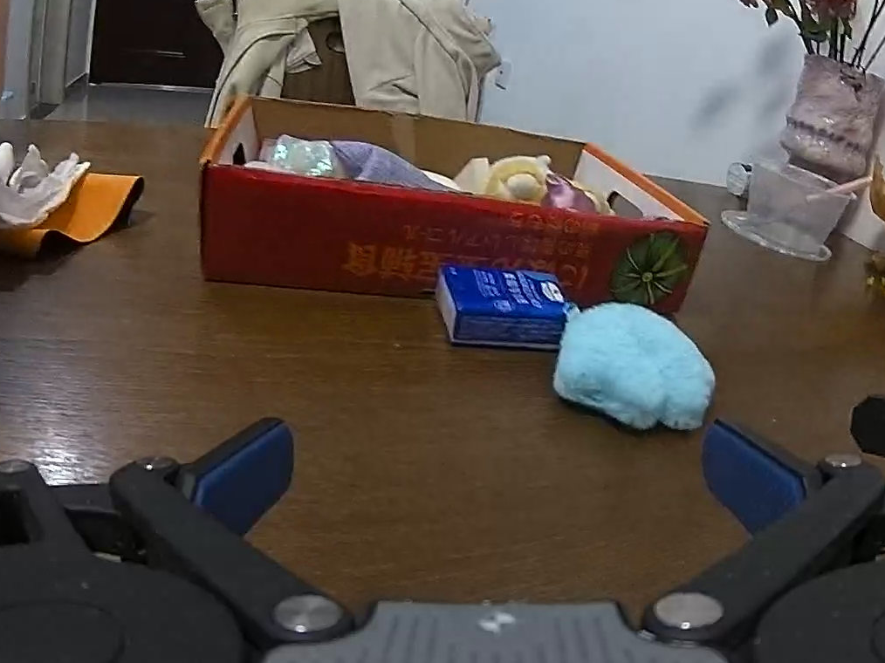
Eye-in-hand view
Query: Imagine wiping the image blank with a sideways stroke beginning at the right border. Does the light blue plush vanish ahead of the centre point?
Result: Yes
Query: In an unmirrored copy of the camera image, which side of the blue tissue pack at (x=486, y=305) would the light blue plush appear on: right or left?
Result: Right
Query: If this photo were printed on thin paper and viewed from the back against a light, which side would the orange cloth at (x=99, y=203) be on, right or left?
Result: Right
